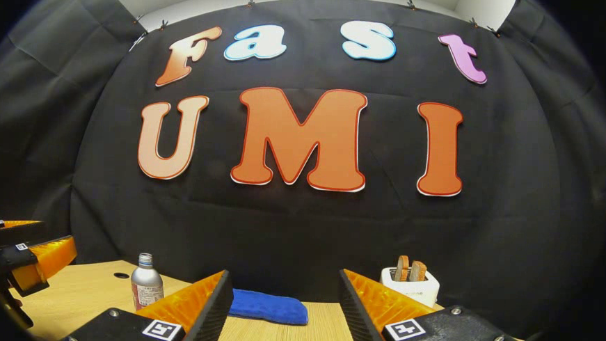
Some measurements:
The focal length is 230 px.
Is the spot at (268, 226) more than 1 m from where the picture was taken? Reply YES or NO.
NO
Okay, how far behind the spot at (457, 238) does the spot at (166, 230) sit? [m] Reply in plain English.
The additional distance from the camera to the spot at (166, 230), beyond the spot at (457, 238), is 0.107 m.
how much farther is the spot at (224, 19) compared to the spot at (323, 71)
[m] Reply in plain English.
Taking the spot at (323, 71) as the reference, the spot at (224, 19) is farther away by 0.121 m.
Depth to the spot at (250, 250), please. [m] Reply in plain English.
The estimated depth of the spot at (250, 250) from the camera is 0.588 m.
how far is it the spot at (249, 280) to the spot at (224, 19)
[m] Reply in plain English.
A string stretched from the spot at (249, 280) to the spot at (224, 19) would measure 1.220 m.
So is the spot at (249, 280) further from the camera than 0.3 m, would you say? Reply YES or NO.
YES
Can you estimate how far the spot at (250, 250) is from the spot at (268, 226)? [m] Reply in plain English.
From the spot at (268, 226) to the spot at (250, 250) it is 0.100 m.
